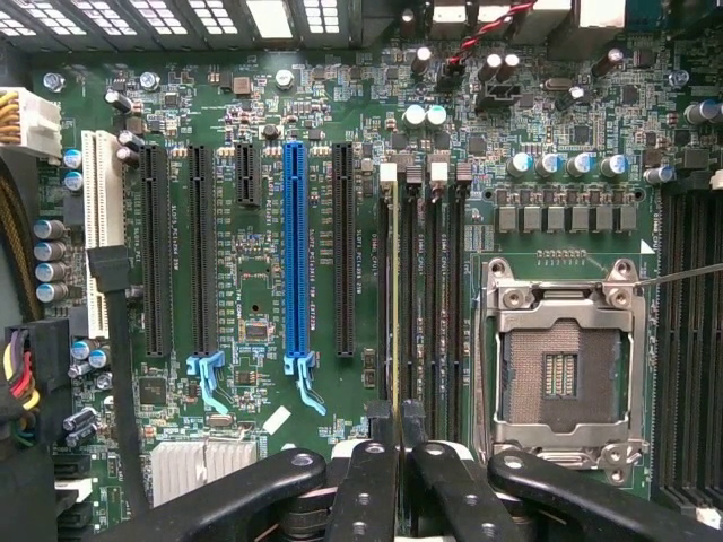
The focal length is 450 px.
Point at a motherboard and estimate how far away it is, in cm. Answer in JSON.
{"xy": [353, 228], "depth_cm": 19.2}
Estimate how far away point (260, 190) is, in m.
0.194
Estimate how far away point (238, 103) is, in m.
0.193
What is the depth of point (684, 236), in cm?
19.4
